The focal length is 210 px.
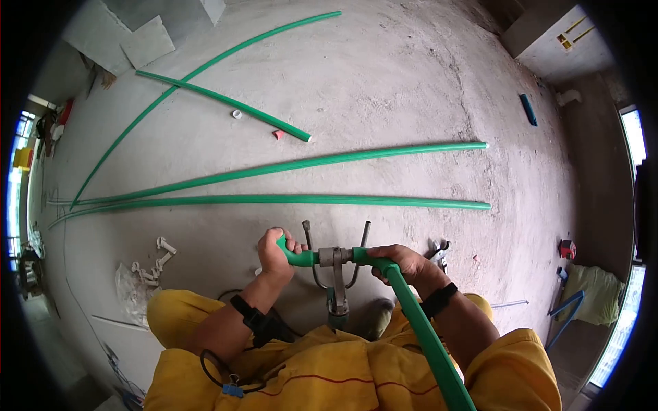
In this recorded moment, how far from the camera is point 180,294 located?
0.312 metres

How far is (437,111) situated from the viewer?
2.101 ft

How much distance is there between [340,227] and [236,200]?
344 mm

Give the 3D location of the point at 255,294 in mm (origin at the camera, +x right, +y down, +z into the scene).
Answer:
(-126, 141, 329)

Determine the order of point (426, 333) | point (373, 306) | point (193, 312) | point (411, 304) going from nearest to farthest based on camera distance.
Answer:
point (426, 333), point (411, 304), point (193, 312), point (373, 306)

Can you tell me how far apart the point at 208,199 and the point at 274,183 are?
24.1 cm

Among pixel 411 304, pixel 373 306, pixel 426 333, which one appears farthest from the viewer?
pixel 373 306

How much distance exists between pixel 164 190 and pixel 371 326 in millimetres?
884

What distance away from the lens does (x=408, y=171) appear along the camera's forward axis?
64.0 centimetres

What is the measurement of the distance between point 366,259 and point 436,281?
146 mm

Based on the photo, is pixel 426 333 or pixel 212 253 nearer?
pixel 426 333

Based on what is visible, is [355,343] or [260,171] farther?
[260,171]

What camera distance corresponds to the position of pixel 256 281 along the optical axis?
349mm

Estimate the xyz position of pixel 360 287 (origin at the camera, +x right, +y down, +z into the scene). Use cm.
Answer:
(10.0, 23.8, 62.9)

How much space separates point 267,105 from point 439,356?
775mm

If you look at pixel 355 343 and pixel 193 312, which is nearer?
pixel 355 343

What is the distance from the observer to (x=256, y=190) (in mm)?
631

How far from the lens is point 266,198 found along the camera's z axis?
633 mm

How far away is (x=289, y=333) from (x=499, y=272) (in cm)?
84.3

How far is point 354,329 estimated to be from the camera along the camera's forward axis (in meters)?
0.569

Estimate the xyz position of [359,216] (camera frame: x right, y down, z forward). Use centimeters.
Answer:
(9.4, 1.2, 63.6)

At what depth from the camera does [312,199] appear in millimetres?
642

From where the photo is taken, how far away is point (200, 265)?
0.634m
